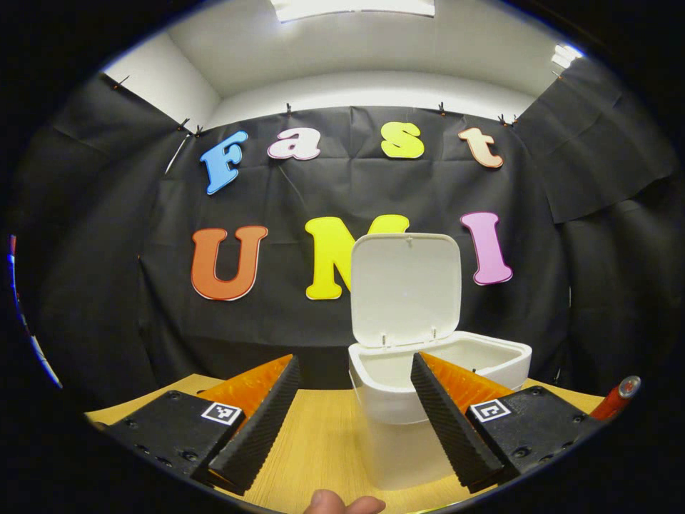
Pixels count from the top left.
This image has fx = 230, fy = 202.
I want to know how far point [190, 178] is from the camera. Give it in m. About 0.742 m
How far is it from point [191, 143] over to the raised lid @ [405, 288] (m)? About 1.154 m
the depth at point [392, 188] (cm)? About 75.8 cm
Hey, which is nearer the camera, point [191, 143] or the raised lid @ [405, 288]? The raised lid @ [405, 288]
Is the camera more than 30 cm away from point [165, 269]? Yep
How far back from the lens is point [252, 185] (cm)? About 75.8 cm
